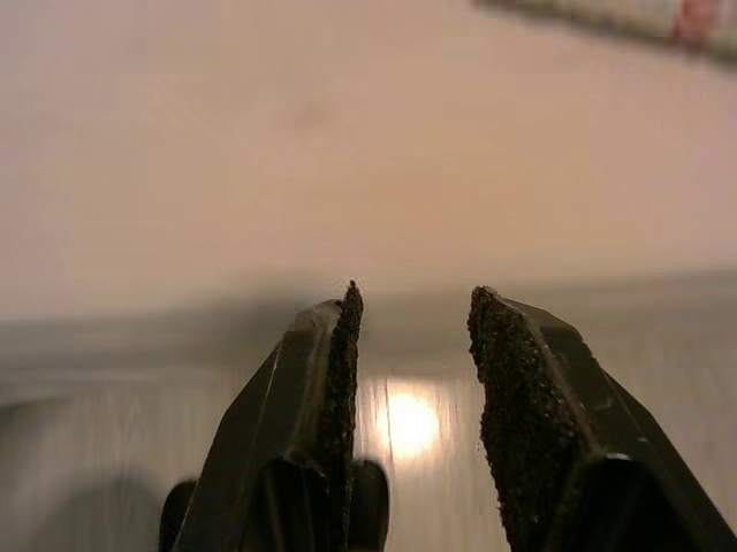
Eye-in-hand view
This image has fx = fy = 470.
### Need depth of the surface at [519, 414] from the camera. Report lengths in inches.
3.0 in

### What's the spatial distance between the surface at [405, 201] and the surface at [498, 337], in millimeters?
194 mm

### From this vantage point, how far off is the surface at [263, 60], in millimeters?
283 mm

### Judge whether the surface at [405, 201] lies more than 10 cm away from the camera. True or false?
true

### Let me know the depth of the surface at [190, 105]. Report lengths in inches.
10.8 in

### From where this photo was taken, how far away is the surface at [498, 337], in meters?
0.089 m

